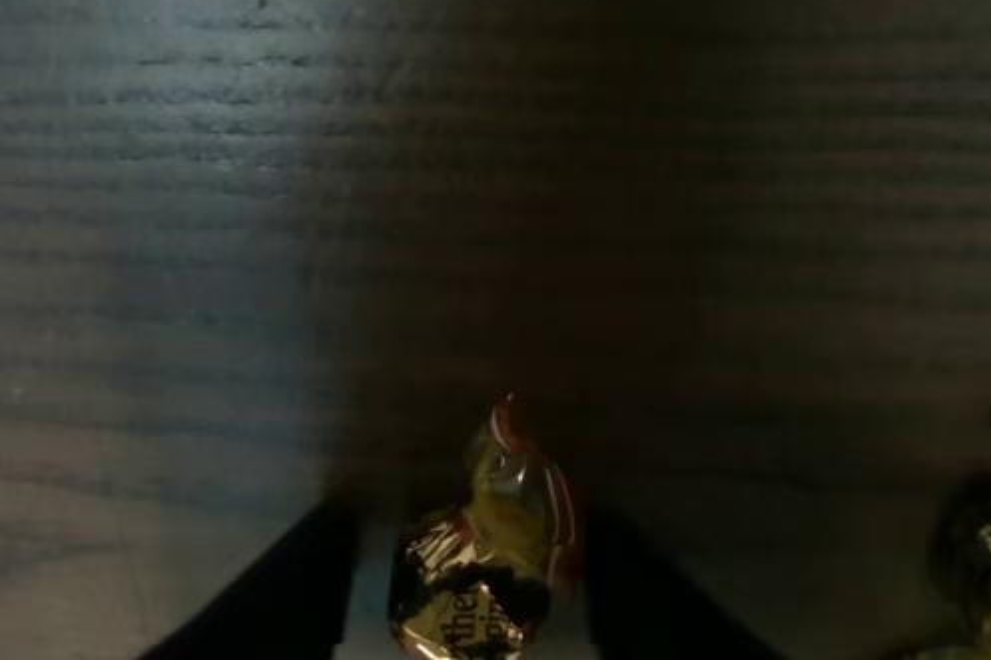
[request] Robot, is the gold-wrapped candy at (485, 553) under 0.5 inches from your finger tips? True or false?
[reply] False.
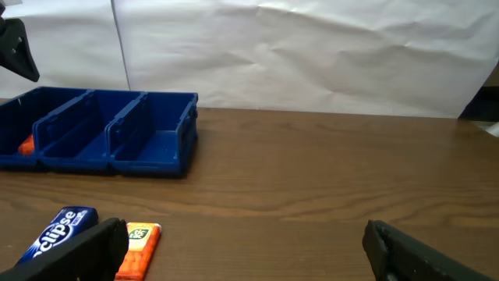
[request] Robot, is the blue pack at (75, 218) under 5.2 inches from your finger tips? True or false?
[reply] False.
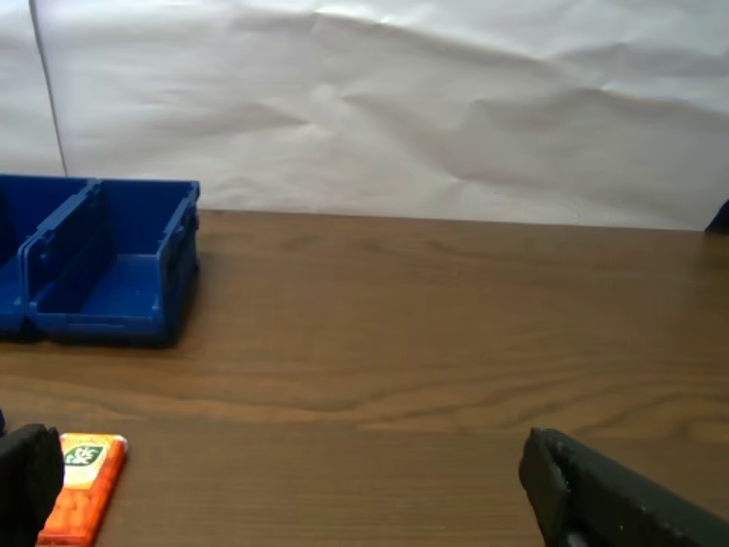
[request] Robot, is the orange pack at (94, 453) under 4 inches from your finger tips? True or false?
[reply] False.
